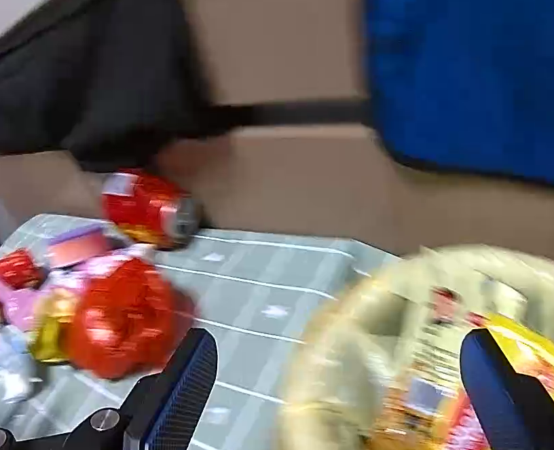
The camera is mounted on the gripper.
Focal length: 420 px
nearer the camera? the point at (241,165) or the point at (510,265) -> point at (510,265)
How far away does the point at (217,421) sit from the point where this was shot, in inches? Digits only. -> 10.5
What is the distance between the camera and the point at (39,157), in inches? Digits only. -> 22.9
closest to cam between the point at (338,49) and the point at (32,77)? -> point at (338,49)
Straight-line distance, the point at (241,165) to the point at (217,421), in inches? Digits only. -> 8.6
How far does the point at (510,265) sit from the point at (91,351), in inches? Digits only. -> 12.8
